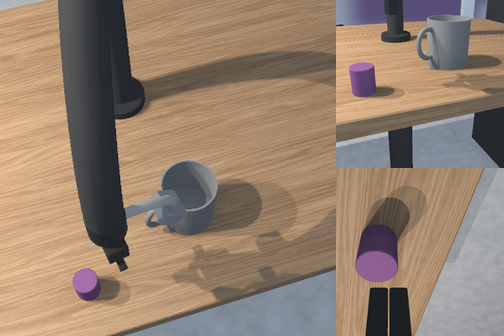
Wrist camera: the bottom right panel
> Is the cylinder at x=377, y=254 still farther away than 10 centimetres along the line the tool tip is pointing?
No
